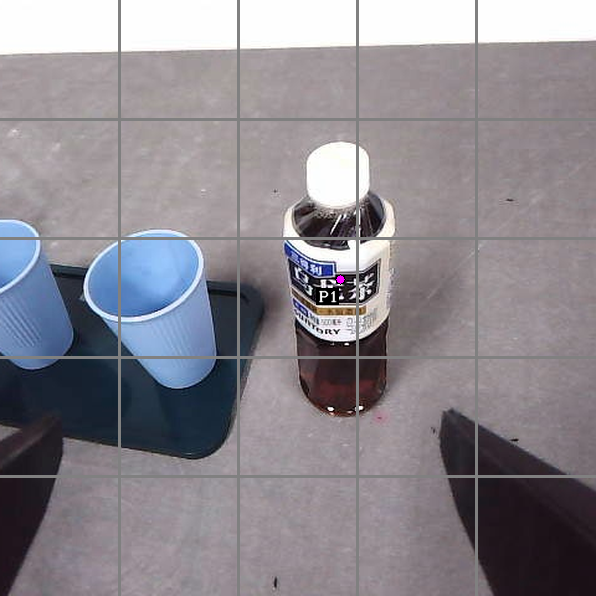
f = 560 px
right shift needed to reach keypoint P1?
Yes
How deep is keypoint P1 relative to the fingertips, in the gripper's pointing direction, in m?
0.167
